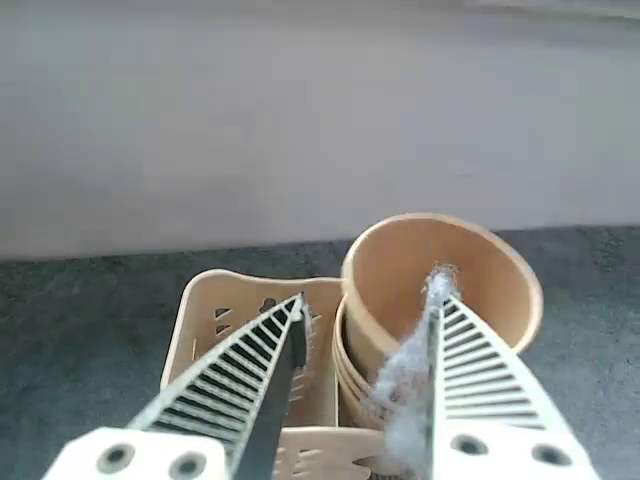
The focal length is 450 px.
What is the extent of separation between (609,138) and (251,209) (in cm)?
35.9

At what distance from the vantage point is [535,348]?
0.408 meters

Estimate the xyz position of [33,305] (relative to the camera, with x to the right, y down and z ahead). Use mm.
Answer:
(-236, 54, 373)

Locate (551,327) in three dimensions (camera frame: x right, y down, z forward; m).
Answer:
(0.219, 0.083, 0.427)

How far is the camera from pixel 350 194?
432 millimetres

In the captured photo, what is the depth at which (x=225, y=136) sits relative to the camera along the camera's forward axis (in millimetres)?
360

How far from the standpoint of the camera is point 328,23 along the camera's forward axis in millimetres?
312

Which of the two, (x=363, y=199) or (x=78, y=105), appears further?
(x=363, y=199)

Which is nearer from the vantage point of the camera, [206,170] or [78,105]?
[78,105]

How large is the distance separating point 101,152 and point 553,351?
41.8cm

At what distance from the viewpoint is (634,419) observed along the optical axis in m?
0.371

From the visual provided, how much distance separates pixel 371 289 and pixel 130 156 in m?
0.239

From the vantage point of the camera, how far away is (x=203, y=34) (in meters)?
0.300

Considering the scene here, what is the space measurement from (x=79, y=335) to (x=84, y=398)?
55 mm

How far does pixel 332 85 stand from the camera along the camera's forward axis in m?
0.346

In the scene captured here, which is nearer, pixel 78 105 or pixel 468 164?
pixel 78 105

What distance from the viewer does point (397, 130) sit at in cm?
39.0
